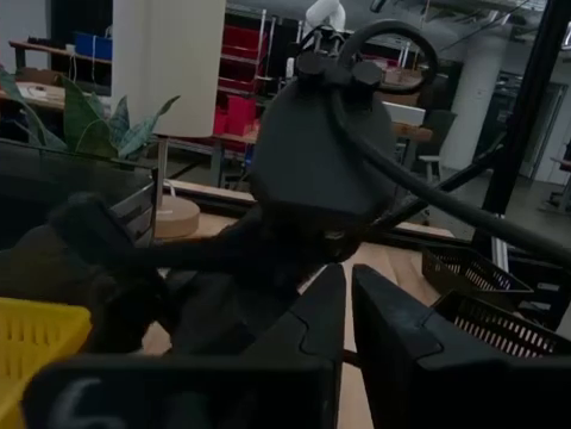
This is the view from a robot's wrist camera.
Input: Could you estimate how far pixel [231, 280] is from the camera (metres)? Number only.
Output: 0.210
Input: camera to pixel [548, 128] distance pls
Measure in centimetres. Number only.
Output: 495.0
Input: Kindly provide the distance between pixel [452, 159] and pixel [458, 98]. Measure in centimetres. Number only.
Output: 79.0
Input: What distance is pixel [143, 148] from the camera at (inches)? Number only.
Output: 20.2
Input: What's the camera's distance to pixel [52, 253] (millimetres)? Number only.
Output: 262
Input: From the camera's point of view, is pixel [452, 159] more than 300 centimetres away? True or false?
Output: true
